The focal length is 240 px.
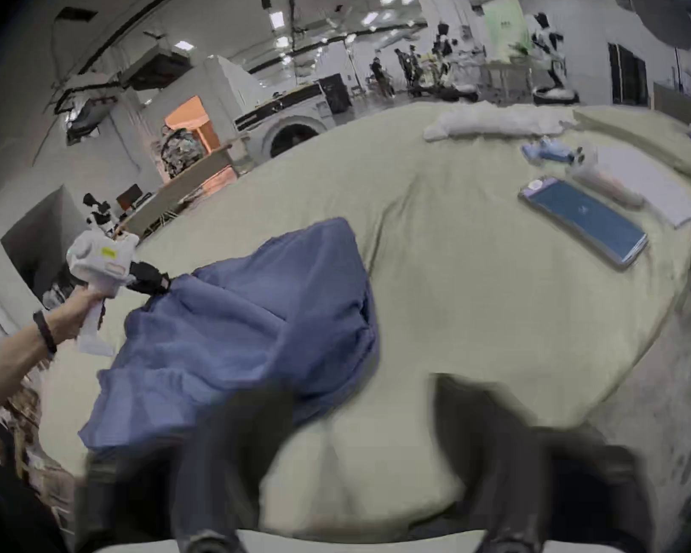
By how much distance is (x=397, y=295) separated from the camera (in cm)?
20.7

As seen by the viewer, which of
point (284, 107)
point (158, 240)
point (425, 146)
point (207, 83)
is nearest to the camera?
point (425, 146)

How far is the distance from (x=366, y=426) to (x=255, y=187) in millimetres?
683

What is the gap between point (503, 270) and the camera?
0.178 metres

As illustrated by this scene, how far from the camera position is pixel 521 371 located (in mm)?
122

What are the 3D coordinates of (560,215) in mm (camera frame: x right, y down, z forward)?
(217, -61, 174)

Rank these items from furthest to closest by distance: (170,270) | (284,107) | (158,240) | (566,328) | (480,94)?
(480,94)
(284,107)
(158,240)
(170,270)
(566,328)

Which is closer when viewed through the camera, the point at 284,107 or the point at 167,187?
the point at 167,187

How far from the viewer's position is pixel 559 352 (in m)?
0.115

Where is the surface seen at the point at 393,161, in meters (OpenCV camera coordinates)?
(0.088, -0.215, 0.414)

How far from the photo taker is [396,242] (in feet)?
0.832

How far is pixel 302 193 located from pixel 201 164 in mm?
1035

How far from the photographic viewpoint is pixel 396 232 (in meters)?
0.265

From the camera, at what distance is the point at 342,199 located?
0.373 metres

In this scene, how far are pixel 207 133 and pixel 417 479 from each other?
7.116 metres

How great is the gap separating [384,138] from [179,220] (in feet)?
2.829

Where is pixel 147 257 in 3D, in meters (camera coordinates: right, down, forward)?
(-0.714, -0.061, 0.684)

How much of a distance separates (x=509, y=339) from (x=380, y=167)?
37.3 centimetres

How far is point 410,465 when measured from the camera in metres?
0.113

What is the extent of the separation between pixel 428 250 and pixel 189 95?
7.152m

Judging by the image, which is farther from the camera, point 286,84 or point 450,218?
point 286,84

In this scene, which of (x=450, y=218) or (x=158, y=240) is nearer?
(x=450, y=218)

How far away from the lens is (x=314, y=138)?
0.909 meters
